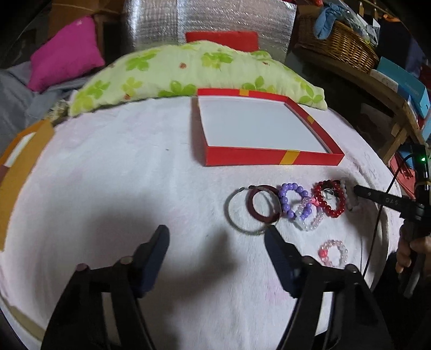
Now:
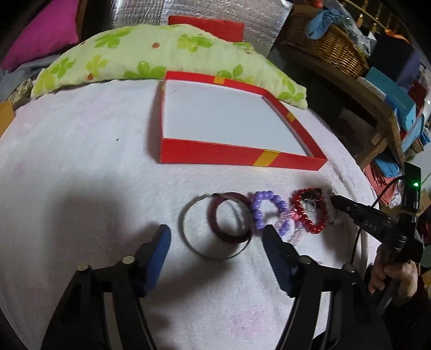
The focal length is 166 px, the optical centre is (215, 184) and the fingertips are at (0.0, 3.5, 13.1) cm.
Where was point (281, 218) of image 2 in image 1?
[303, 204]
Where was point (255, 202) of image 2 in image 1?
[282, 191]
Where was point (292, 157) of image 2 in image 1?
[312, 155]
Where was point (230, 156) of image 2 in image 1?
[260, 157]
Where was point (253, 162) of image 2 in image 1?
[279, 161]
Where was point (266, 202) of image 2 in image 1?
[291, 192]
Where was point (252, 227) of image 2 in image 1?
[280, 211]
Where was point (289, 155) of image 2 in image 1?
[308, 153]
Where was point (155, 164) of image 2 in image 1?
[202, 167]
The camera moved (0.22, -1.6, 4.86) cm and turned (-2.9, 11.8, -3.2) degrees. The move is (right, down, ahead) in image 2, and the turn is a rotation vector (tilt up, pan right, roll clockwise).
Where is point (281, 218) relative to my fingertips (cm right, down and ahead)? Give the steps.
Same point in image 1: (303, 204)
Lens distortion: significant, but it mostly cancels in the depth
Corrected for the turn = (303, 204) rotated by (2.9, -11.8, 3.2) degrees = (262, 198)
Shift in y = 198 − 218 = -20 px
Pixels from centre = 198 − 184 = 14 px
Depth = (focal length × move down − pixels from centre × move ahead) / shift = (166 × (-1.6) − 14 × 4.86) / (-20) = (-265.6 − 68.04) / (-20) = -333.64 / (-20) = 16.7 cm
Right of the camera ≈ 7.1 cm
Down from the camera ≈ 3.7 cm
From the fingertips = (right, down, depth) − fingertips = (7.1, 3.7, 16.7) − (0.0, 3.5, 13.1) = (7.1, 0.2, 3.6) cm
Between the fingers? no
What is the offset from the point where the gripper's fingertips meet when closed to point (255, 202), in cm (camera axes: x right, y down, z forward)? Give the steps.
Same point in image 1: (282, 191)
Lens distortion: small
Corrected for the turn = (282, 191) rotated by (2.9, -11.8, 3.2) degrees = (245, 185)
Shift in y = 185 − 202 = -17 px
Pixels from centre = 185 − 184 = 1 px
Depth = (focal length × move down − pixels from centre × move ahead) / shift = (166 × (-1.6) − 1 × 4.86) / (-17) = (-265.6 − 4.86) / (-17) = -270.46 / (-17) = 15.9 cm
Right of the camera = (x − centre x) × depth / focal length = (255 − 215) × 15.9 / 166 = 3.8 cm
Down from the camera = (y − centre y) × depth / focal length = (202 − 184) × 15.9 / 166 = 1.7 cm
From the fingertips = (right, down, depth) − fingertips = (3.8, 1.7, 15.9) − (0.0, 3.5, 13.1) = (3.8, -1.8, 2.8) cm
Between the fingers? no
